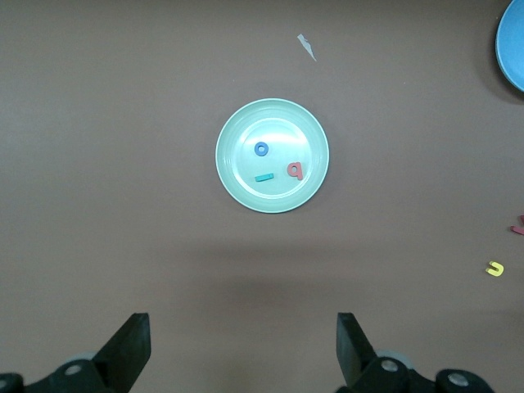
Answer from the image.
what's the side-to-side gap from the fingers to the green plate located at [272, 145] Right 2.3 centimeters
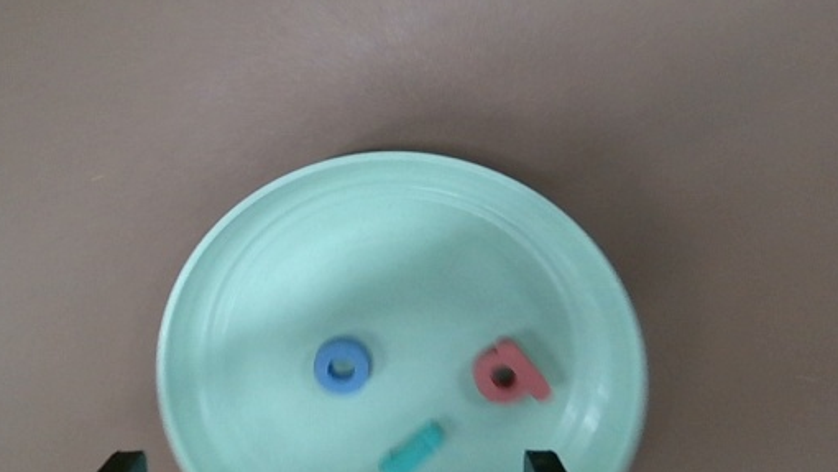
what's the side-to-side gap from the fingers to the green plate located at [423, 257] Right 2.9 centimeters
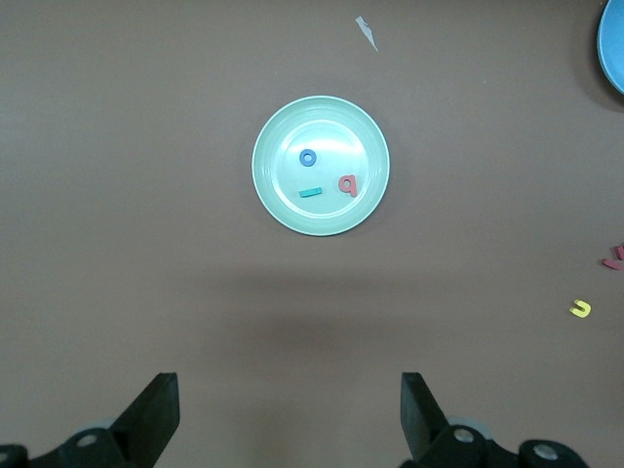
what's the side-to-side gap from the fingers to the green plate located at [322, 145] Right 2.0 centimeters
